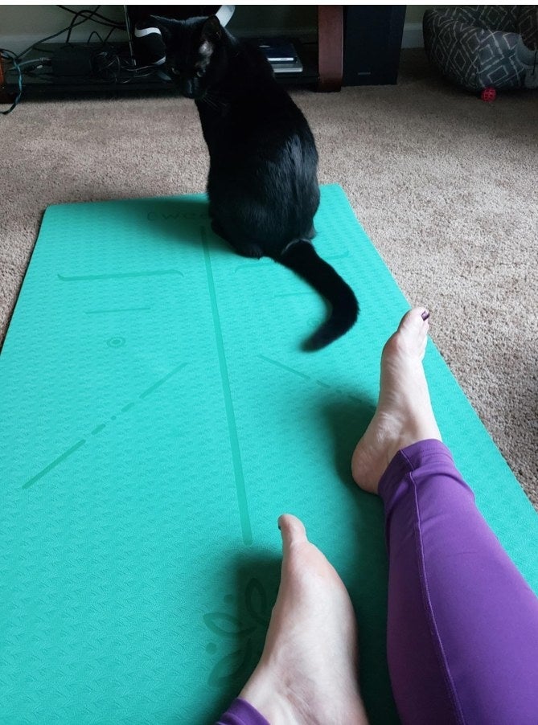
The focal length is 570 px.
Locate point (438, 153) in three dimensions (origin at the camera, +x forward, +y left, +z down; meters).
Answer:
(1.79, -0.53, -0.65)

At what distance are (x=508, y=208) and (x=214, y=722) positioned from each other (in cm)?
139

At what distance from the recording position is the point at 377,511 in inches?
33.8

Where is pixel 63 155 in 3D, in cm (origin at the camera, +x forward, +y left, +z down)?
(180, 64, -65)

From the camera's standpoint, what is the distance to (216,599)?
0.77 m

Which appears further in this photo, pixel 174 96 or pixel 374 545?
pixel 174 96

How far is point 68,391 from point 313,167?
718 millimetres

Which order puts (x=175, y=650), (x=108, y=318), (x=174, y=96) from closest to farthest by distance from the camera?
(x=175, y=650) → (x=108, y=318) → (x=174, y=96)

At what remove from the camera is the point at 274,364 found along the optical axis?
43.1 inches

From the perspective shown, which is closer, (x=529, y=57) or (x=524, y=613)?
(x=524, y=613)

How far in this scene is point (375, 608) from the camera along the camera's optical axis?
75 centimetres

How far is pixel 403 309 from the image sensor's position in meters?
1.21

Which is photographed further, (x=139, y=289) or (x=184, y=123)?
(x=184, y=123)

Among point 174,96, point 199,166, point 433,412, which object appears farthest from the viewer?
point 174,96

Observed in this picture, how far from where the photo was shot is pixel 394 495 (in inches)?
29.9

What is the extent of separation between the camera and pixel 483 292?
49.7 inches

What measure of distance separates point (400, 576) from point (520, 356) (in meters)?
0.62

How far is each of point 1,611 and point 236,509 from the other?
34 cm

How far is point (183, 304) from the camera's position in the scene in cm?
124

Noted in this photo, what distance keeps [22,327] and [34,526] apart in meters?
0.48

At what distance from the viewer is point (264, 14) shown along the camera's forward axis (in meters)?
2.41

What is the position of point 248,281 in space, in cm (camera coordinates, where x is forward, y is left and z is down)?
(129, 5, -18)

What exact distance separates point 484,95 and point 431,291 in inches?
46.8
